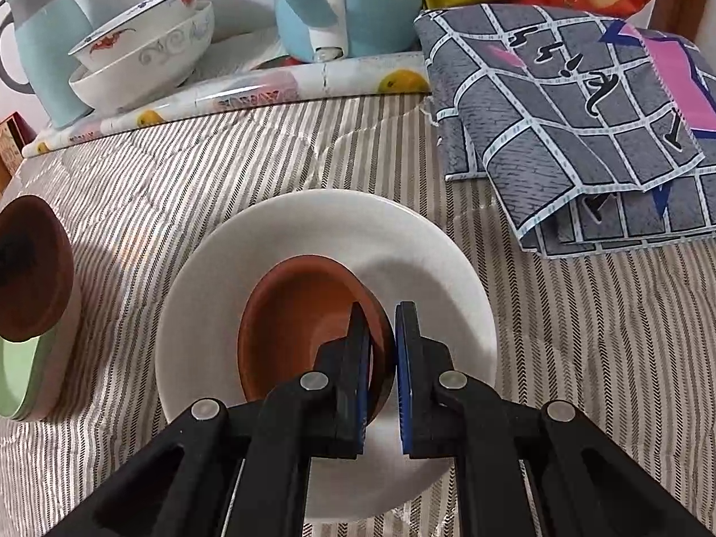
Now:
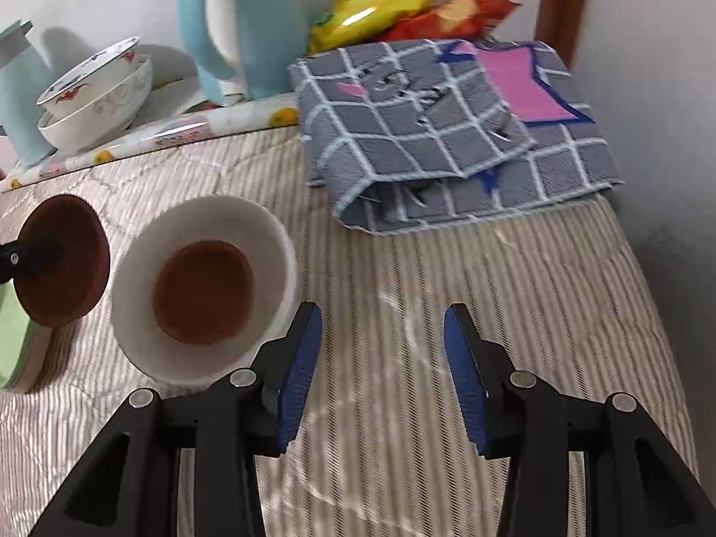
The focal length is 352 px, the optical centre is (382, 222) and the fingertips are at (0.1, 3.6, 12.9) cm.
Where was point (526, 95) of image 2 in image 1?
[690, 99]
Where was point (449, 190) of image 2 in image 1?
[623, 206]
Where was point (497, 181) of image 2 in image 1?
[667, 199]
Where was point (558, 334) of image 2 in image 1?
out of view
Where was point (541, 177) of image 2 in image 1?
[706, 199]
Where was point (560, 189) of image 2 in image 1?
out of view
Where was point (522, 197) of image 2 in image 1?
[690, 221]
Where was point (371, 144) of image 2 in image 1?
[558, 136]
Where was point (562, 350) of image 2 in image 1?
out of view
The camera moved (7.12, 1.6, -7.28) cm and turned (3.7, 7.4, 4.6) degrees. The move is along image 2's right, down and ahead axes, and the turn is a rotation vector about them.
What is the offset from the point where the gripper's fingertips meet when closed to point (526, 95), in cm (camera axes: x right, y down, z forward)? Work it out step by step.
Same point in image 1: (690, 99)
Lens distortion: too large to triangulate
Depth by eye ~ 28.1 cm
Right of the camera ~ 12.9 cm
Down from the camera ~ -11.4 cm
From the fingertips = (right, down, depth) - fingertips = (12.9, -11.4, 28.1) - (0.1, 3.6, 12.9) = (12.8, -15.0, 15.2) cm
Would closing now pinch that exact spot? no
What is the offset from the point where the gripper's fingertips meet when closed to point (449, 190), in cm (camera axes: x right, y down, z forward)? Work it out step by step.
Same point in image 1: (623, 206)
Lens distortion: too large to triangulate
Depth by eye ~ 27.1 cm
Right of the camera = (x - centre x) * depth / focal length = (449 - 382) * 27.1 / 352 = 5.2 cm
Down from the camera = (y - centre y) * depth / focal length = (190 - 222) * 27.1 / 352 = -2.5 cm
From the fingertips = (right, down, depth) - fingertips = (5.2, -2.5, 27.1) - (0.1, 3.6, 12.9) = (5.1, -6.1, 14.2) cm
Would closing now pinch that exact spot? no
